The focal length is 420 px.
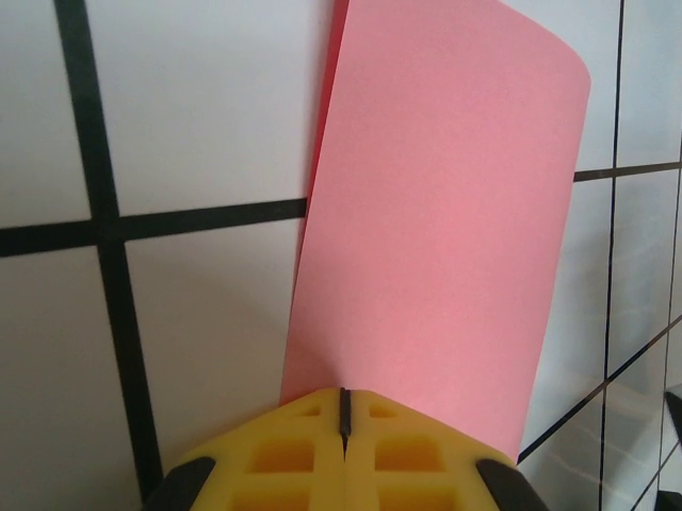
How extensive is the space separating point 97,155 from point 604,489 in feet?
0.881

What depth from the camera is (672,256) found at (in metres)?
0.252

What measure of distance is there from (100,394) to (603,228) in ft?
0.638

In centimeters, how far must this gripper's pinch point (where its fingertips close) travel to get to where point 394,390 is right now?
1.7

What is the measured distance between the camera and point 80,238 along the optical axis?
0.203 ft

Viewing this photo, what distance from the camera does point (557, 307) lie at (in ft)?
0.530

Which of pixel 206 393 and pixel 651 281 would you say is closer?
pixel 206 393

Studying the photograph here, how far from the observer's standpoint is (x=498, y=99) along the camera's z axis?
0.389 ft

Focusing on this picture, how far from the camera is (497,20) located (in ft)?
0.383

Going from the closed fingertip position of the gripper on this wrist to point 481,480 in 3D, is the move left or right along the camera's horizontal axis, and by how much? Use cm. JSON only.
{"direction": "right", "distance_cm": 1.8}

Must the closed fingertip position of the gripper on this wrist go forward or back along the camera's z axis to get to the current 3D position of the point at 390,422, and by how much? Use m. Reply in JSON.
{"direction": "back", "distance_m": 0.019}

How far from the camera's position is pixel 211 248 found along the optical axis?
7.5 centimetres

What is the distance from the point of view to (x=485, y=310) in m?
0.126

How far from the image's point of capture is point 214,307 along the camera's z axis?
76 millimetres

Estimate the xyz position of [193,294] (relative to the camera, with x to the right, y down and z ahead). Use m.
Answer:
(-0.025, 0.006, 0.073)

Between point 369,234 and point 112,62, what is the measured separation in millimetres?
57

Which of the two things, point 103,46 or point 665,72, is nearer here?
point 103,46

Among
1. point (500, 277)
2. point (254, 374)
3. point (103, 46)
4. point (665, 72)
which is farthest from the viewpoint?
point (665, 72)

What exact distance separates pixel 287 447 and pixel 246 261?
0.110 feet

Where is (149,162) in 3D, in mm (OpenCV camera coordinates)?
(-30, -15, 67)

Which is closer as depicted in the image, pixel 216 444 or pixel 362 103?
pixel 216 444

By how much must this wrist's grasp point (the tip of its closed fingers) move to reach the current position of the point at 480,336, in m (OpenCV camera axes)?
(0.041, -0.011, 0.032)

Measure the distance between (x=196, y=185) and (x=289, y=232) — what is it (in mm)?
20

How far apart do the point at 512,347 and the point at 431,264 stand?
55 mm

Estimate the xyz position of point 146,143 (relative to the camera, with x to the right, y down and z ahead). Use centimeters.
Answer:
(-3.0, -1.8, 6.6)

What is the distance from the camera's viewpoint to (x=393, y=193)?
97mm

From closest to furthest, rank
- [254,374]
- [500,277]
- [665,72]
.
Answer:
[254,374]
[500,277]
[665,72]
